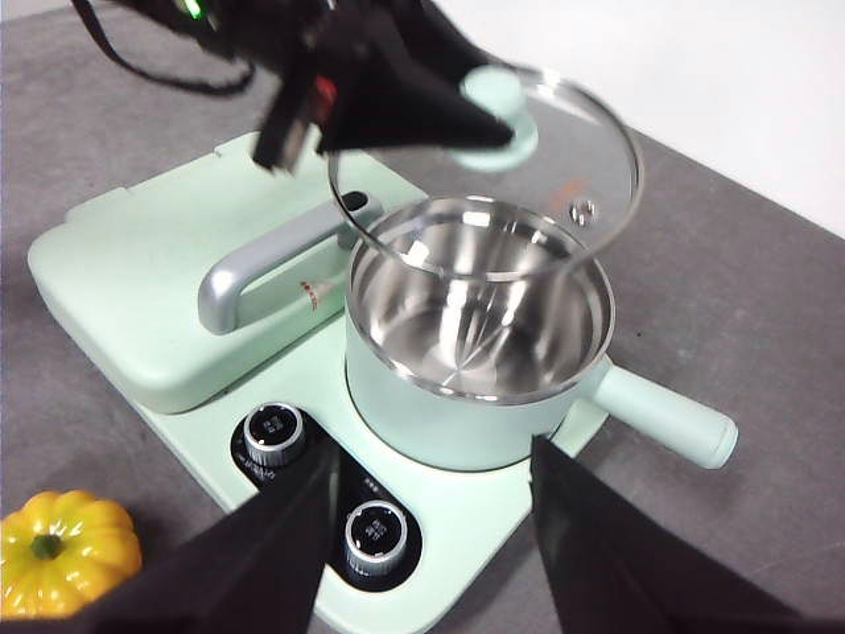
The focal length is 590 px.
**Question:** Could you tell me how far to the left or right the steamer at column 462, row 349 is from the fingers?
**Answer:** 18 mm to the right

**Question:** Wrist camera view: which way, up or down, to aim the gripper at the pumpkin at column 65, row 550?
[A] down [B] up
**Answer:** [A]

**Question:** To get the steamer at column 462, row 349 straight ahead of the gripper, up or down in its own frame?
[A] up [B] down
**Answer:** [B]

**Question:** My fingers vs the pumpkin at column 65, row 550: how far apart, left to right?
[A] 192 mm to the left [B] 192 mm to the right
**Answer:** [A]

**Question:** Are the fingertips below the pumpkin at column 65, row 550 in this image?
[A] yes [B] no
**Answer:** [B]

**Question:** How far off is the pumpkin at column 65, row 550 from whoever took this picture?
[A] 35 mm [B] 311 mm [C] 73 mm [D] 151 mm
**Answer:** [B]

